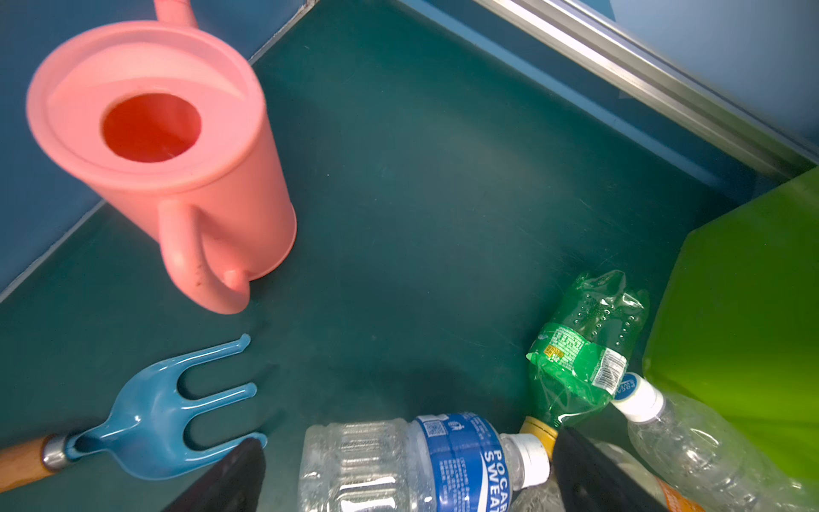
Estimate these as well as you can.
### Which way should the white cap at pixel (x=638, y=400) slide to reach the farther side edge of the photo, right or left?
left

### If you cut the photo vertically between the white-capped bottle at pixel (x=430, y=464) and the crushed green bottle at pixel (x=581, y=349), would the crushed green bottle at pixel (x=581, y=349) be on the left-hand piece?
no

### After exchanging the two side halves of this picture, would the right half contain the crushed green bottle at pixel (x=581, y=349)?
no

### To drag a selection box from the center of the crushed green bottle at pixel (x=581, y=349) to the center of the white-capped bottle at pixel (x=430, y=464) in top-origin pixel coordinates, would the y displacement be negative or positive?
positive

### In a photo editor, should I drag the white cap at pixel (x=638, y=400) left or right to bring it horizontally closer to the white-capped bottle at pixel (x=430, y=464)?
left

